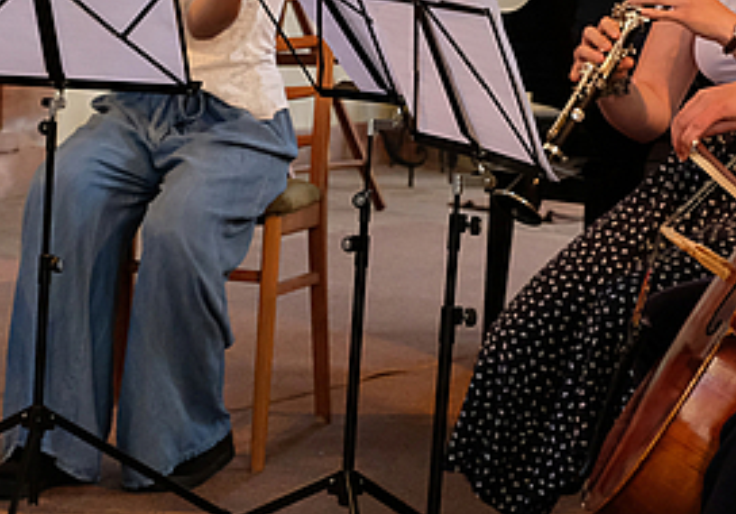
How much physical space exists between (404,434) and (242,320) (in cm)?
89

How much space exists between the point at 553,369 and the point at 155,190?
89 centimetres

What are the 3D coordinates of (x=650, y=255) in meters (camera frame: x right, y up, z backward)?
(0.40, 0.00, -2.80)

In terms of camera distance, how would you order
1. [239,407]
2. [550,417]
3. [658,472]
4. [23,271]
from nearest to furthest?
[658,472]
[550,417]
[23,271]
[239,407]

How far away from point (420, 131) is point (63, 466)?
109 cm

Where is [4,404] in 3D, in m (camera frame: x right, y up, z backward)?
(-0.62, -0.25, -3.42)

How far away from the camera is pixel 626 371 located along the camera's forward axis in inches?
105

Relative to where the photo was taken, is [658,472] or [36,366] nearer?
[658,472]

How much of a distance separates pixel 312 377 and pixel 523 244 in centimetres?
186

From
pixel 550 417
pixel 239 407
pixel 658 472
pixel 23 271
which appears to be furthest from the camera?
pixel 239 407

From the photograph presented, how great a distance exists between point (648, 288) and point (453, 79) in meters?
0.55

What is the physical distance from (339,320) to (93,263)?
1.38 m

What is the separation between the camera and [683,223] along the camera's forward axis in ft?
9.20

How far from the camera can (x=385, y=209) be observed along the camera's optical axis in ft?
21.4

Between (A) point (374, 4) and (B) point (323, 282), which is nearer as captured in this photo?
(A) point (374, 4)

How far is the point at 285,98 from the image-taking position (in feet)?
11.4

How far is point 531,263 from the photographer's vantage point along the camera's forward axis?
217 inches

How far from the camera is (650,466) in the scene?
88.8 inches

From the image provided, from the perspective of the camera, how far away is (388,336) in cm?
452

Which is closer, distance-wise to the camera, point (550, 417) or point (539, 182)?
point (550, 417)

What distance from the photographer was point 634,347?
2650 mm

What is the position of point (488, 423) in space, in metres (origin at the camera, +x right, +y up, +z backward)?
(0.17, -0.23, -2.77)

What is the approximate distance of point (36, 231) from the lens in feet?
10.5
